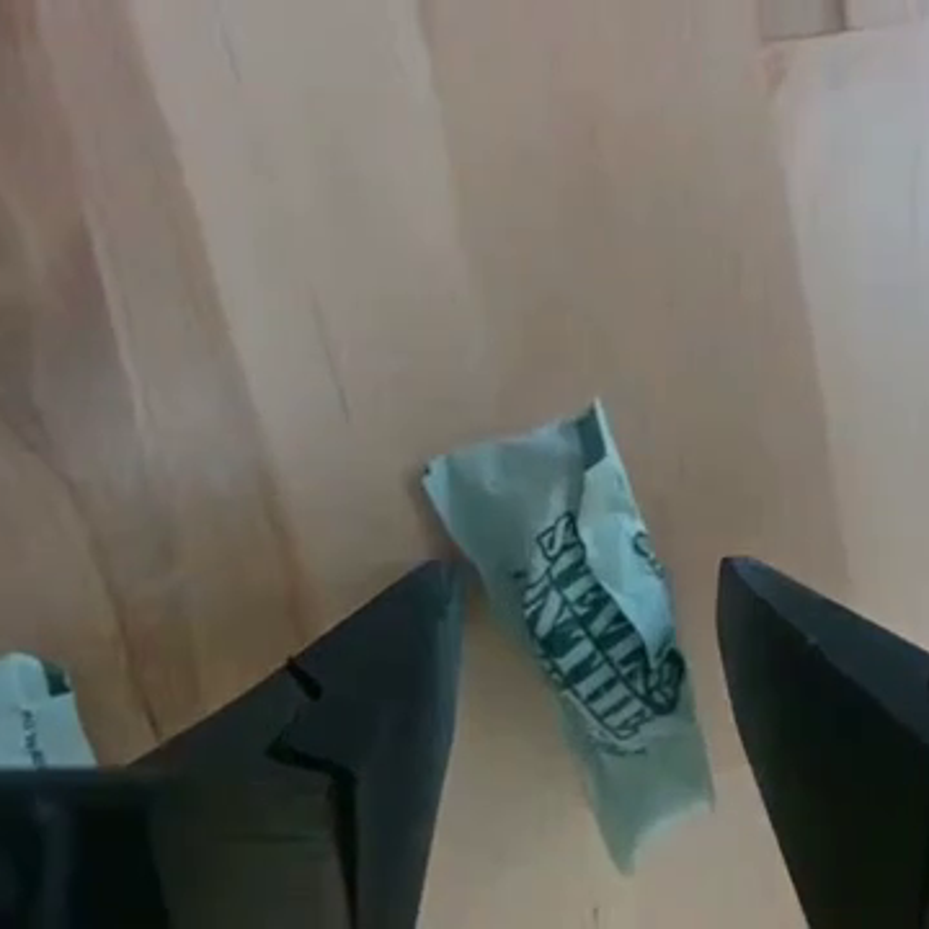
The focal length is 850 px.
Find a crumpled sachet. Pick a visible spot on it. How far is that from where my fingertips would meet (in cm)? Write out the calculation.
Where the fingertips would meet: at (606, 604), depth ~ 10.9 cm
Crumpled sachet: at (584, 633), depth ~ 10.4 cm
Ahead = object depth - fingertip depth = 10.4 - 10.9 = -0.5 cm
Right of the fingertips ~ -0.3 cm
Down from the fingertips ~ 0.3 cm
Total distance = sqrt(ahead**2 + right**2 + down**2) = sqrt((-0.5)**2 + (-0.3)**2 + 0.3**2) = 0.7 cm
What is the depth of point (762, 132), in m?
0.11
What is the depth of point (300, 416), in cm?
10.3
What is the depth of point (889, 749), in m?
0.07
